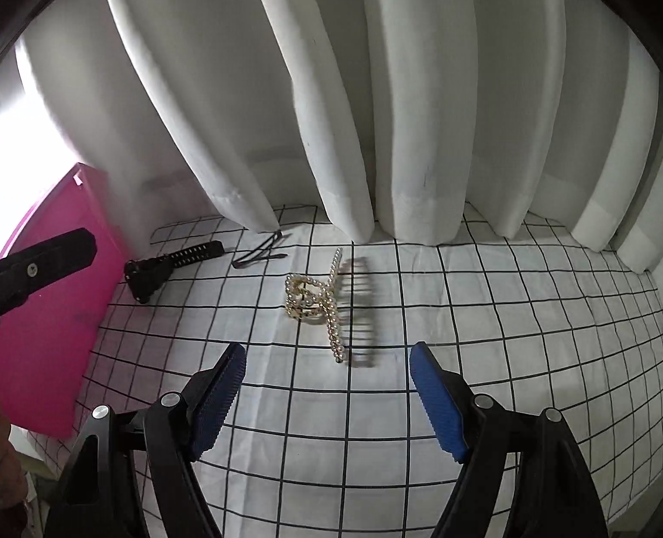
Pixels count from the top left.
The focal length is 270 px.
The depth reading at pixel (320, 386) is 0.197 metres.
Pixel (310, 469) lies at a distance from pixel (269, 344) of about 0.115 metres.
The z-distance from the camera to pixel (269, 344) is 0.225 metres.
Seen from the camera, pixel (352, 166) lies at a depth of 0.218 metres.
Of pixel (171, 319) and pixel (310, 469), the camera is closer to pixel (310, 469).
